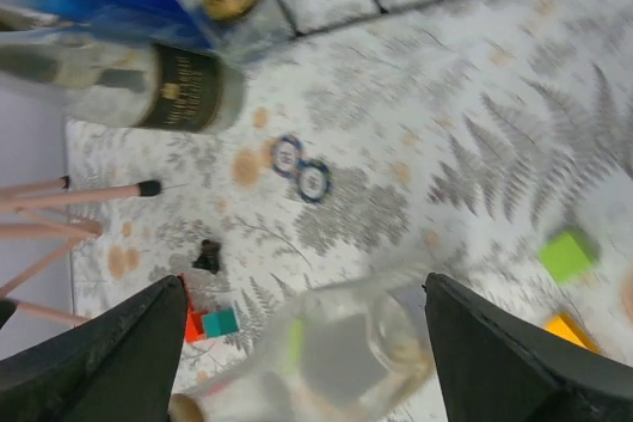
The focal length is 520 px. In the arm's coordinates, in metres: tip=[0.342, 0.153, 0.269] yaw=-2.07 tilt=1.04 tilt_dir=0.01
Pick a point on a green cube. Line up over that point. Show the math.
Green cube: pixel (569, 252)
Where the gripper would land: (553, 239)
Offset right in the picture ≈ 0.016 m
Offset up in the picture ≈ -0.006 m
Picture right, in the arm's axes = (cos(yaw), sin(yaw)) = (cos(-2.07), sin(-2.07)) = (-0.479, -0.878)
Picture up, in the arm's axes = (-sin(yaw), cos(yaw)) = (0.878, -0.479)
Move = offset right × picture right + offset up × picture up = 0.016 × (-0.479, -0.878) + (-0.006) × (0.878, -0.479) = (-0.013, -0.011) m
New position = tip + move = (0.342, 0.153) + (-0.013, -0.011) = (0.329, 0.142) m
Length of the move = √((-0.013)² + (-0.011)²) = 0.017 m
Lined up already (within 0.02 m)? 0.017 < 0.02, so yes
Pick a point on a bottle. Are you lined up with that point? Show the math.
Bottle: pixel (129, 85)
Where the gripper would land: (553, 239)
Offset right in the picture ≈ -0.289 m
Offset up in the picture ≈ 0.123 m
Picture right, in the arm's axes = (cos(yaw), sin(yaw)) = (cos(-2.07), sin(-2.07)) = (-0.479, -0.878)
Picture up, in the arm's axes = (-sin(yaw), cos(yaw)) = (0.878, -0.479)
Move = offset right × picture right + offset up × picture up = -0.289 × (-0.479, -0.878) + 0.123 × (0.878, -0.479) = (0.246, 0.195) m
New position = tip + move = (0.342, 0.153) + (0.246, 0.195) = (0.588, 0.348) m
Length of the move = √(0.246² + 0.195²) = 0.314 m
Lined up (within 0.02 m)? 0.314 ≥ 0.02, so no
